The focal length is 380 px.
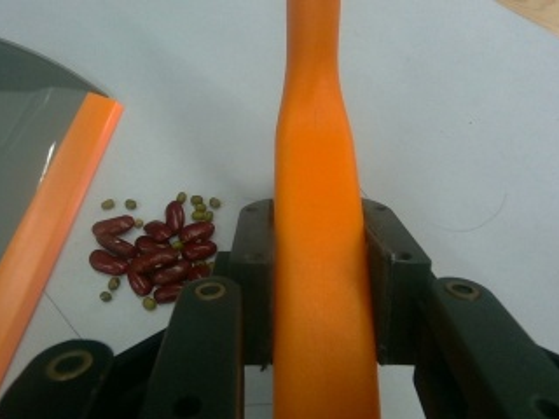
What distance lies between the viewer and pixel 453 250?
0.17 m

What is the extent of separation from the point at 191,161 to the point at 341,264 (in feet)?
0.37

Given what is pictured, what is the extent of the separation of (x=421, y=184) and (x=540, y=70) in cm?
11.4

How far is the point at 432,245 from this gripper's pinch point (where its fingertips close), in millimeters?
81

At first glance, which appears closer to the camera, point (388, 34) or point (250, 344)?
point (250, 344)

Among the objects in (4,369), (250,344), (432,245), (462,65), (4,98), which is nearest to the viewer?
(250,344)

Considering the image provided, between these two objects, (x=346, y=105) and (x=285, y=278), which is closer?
(x=285, y=278)

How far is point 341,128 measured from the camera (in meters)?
0.11

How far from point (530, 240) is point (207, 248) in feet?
0.47

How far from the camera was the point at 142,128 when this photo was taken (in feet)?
0.60

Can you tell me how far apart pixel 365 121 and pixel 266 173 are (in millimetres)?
60

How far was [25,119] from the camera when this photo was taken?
0.599 feet

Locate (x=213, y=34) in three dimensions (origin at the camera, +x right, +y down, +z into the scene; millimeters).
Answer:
(-37, -100, 214)

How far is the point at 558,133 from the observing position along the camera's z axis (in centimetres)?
19.8

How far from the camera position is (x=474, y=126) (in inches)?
7.76

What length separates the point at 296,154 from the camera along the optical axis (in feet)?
0.34

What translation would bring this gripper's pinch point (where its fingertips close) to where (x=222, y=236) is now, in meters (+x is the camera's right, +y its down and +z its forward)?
(-0.033, 0.005, 0.050)

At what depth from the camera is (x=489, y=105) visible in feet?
0.67

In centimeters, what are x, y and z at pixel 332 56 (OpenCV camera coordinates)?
(1.7, -4.7, 11.8)

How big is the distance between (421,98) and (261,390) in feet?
0.54

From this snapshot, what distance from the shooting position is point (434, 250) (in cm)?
16.6

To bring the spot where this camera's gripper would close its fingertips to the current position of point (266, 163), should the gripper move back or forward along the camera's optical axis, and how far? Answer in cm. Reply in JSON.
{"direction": "forward", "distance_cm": 6.8}

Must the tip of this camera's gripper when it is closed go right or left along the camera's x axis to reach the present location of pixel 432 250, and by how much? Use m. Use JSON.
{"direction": "right", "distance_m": 0.058}

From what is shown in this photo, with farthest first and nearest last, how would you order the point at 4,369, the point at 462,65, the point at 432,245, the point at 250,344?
the point at 462,65 → the point at 432,245 → the point at 4,369 → the point at 250,344

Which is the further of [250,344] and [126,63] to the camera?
[126,63]

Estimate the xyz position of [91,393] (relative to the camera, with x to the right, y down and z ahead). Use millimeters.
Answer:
(-26, 25, 52)

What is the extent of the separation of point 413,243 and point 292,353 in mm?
34
